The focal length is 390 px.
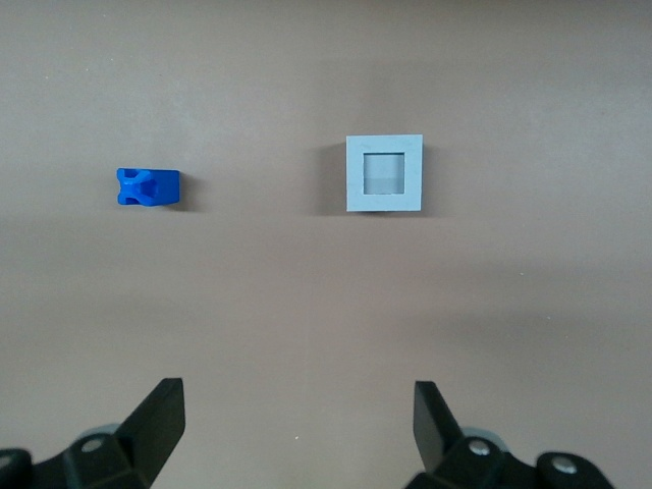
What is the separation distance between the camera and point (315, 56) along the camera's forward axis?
53.5 centimetres

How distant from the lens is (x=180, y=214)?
57.6cm

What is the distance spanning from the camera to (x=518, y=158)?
0.545 m

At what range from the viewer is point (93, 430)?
2.086ft

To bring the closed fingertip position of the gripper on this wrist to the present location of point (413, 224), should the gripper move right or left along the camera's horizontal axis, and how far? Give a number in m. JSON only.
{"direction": "right", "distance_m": 0.128}

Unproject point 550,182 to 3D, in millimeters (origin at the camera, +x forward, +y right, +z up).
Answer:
(549, 310, 88)

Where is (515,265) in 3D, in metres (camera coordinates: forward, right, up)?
(0.568, 0.270, -0.029)

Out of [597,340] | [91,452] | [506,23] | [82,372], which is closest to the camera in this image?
[91,452]

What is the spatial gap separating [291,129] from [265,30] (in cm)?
13.8

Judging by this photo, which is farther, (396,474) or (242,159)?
(396,474)

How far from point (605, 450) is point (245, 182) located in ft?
2.261

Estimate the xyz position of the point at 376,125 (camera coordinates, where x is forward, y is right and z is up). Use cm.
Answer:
(54.5, 6.4, 16.6)

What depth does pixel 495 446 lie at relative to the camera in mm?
101

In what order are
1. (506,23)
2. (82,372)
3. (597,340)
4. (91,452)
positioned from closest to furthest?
(91,452) → (506,23) → (597,340) → (82,372)

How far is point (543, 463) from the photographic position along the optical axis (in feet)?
0.350

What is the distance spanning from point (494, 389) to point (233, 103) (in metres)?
0.574

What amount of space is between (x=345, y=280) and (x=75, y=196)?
42.0cm

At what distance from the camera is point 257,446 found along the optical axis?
0.629 meters

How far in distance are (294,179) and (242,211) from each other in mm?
89

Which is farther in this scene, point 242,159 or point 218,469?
point 218,469

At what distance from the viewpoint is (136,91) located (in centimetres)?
55.1

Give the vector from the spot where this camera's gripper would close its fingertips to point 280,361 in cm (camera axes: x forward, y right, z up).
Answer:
(45.0, -6.7, -12.6)

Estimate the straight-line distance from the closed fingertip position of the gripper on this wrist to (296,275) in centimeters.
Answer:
43.0

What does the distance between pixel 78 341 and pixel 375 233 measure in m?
0.493

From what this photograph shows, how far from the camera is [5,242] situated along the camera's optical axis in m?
0.593

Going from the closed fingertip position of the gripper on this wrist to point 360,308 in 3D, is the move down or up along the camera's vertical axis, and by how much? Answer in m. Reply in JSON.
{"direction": "down", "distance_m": 0.041}

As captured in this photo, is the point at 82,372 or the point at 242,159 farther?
the point at 82,372
